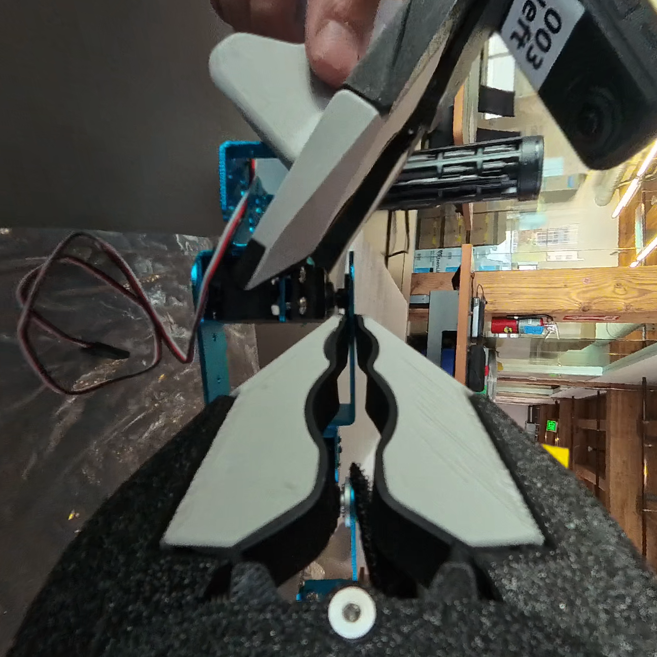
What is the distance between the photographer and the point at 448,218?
4373 mm

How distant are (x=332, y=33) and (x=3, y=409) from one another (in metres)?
0.154

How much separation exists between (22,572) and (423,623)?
0.151 metres

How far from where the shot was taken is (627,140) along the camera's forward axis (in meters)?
0.157

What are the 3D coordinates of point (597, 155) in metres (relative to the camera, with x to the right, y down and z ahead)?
(0.118, -0.074, 0.171)

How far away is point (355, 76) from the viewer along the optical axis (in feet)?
0.386

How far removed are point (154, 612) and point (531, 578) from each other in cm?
5.4

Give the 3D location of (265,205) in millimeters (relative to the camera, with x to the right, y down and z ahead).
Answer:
(-21, -43, 148)

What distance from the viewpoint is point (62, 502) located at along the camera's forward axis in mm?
148

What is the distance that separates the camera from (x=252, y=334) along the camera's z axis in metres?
0.259

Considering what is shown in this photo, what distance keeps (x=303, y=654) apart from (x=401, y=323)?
0.592 m

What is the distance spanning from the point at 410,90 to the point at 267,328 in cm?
18.0

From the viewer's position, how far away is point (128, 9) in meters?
0.181

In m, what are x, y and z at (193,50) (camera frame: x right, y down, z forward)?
(-0.064, -0.136, 0.214)

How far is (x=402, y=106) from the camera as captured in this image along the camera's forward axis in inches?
4.96

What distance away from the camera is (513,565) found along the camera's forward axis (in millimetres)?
56

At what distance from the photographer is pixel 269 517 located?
0.217ft
